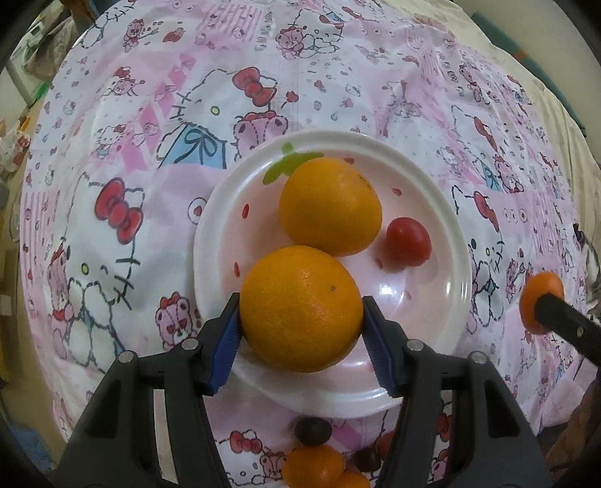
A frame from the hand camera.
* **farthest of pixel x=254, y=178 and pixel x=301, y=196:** pixel x=254, y=178
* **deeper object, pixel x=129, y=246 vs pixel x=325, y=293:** pixel x=129, y=246
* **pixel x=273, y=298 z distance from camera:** 9.1 centimeters
